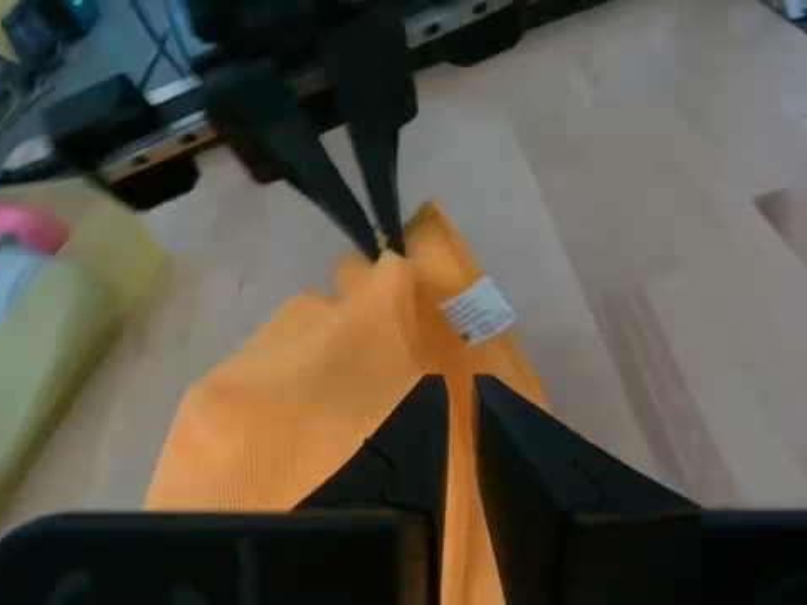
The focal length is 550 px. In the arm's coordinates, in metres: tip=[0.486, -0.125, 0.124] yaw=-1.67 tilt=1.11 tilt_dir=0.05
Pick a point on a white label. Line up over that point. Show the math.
White label: pixel (476, 315)
Spot straight below the gripper: (538, 581)
Offset right in the image ≈ 0.001 m
Offset up in the image ≈ 0.053 m
Image right, in the arm's axes = (cos(yaw), sin(yaw)) = (cos(-1.67), sin(-1.67)) = (-0.099, -0.995)
Image up, in the arm's axes = (-sin(yaw), cos(yaw)) = (0.995, -0.099)
Move = offset right · image right + offset up · image up = 0.001 · (-0.099, -0.995) + 0.053 · (0.995, -0.099) = (0.053, -0.006) m
Target = tip + move = (0.486, -0.125) + (0.053, -0.006) = (0.539, -0.131) m
Length of the move = √(0.053² + (-0.006)²) = 0.053 m
Lined up before moving (within 0.02 m)? 0.053 ≥ 0.02, so no
